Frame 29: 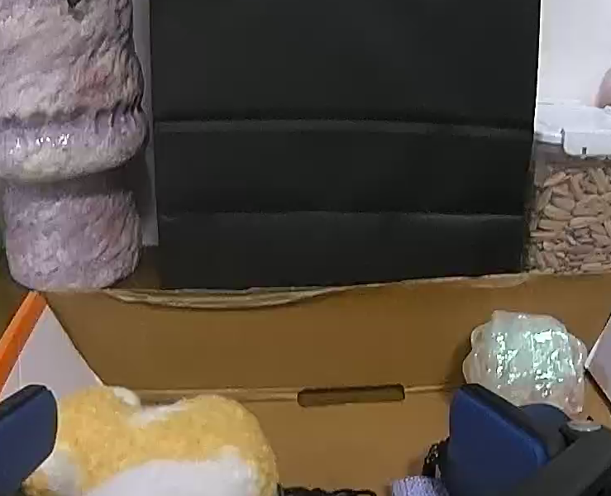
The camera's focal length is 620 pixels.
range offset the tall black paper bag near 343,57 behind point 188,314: 7.2 centimetres
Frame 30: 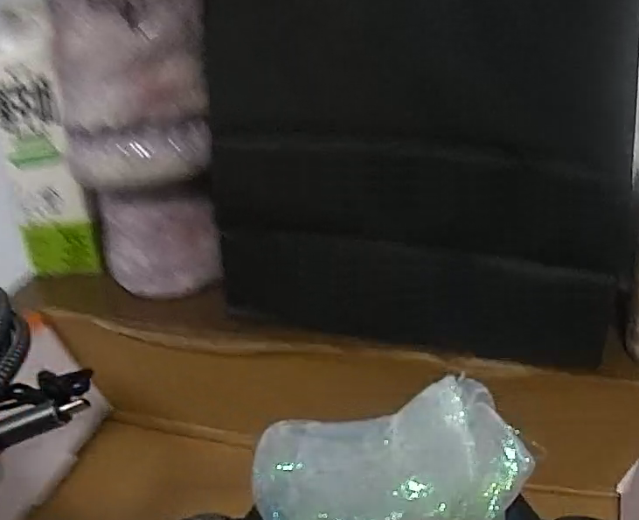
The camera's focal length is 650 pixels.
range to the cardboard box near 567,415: 25.6 centimetres
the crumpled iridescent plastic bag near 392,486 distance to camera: 11.3 centimetres
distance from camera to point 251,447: 32.9 centimetres
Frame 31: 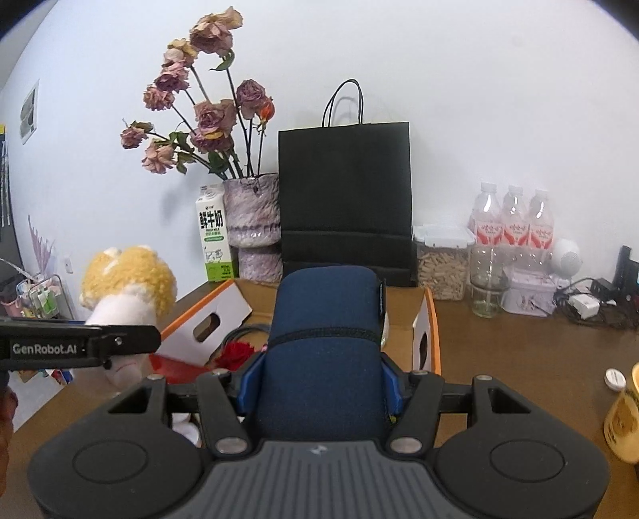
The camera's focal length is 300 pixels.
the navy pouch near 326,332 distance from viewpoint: 12.5 centimetres
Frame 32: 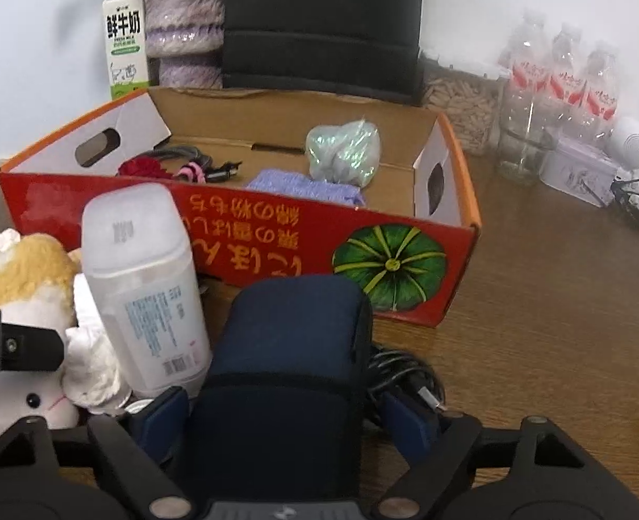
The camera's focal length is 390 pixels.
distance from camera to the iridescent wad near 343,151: 32.2 centimetres
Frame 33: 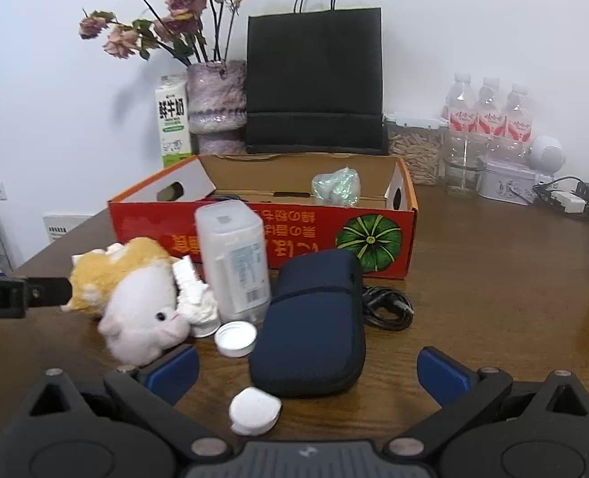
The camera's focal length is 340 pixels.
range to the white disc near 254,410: 16.9 centimetres
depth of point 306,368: 17.7 centimetres
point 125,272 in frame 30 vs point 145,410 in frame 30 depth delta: 13.7 centimetres
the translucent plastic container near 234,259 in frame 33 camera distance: 22.9 centimetres
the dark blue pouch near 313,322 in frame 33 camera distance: 20.6 centimetres
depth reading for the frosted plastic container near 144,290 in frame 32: 12.6 centimetres
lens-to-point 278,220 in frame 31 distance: 60.9 centimetres
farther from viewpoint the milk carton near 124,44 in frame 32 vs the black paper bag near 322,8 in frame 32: the milk carton
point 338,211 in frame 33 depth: 28.6 centimetres
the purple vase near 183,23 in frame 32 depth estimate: 44.1 centimetres
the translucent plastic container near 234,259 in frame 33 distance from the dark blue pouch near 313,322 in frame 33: 7.0 centimetres
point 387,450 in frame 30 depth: 12.1 centimetres
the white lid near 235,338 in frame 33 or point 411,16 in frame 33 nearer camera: the white lid near 235,338 in frame 33
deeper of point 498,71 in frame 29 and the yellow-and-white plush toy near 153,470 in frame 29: point 498,71 in frame 29
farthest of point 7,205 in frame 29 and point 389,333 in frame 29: point 7,205 in frame 29
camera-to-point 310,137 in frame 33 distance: 60.4 centimetres
